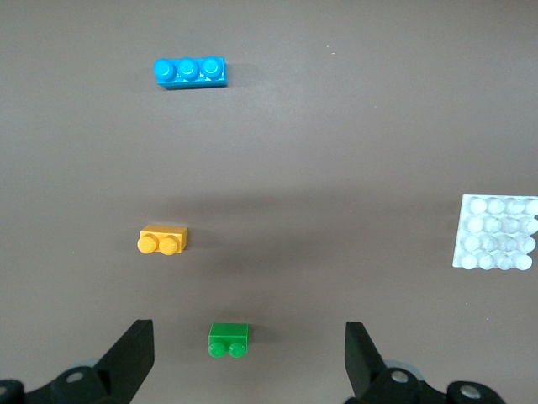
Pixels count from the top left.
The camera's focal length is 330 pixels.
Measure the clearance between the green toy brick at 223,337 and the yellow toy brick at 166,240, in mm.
147
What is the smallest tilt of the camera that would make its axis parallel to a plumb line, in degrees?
11
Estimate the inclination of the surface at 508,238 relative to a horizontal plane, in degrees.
5
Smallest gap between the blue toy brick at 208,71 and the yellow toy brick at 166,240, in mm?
202
